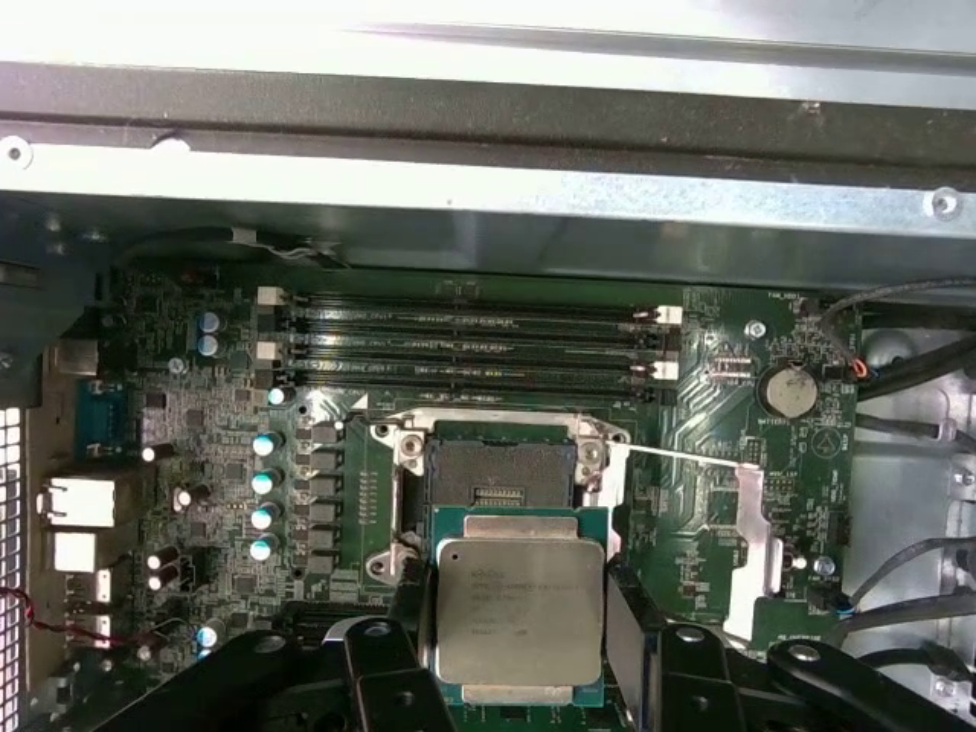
> If the round silver coin battery @ (x=789, y=391) were mistakenly moved to exactly where the square silver-framed socket is, would it shift to the left or right?
(A) left
(B) right
(A)
> Suppose the square silver-framed socket and the round silver coin battery @ (x=789, y=391) trade spots. Would the square silver-framed socket then be the one farther left in the image?
(A) no
(B) yes
(A)
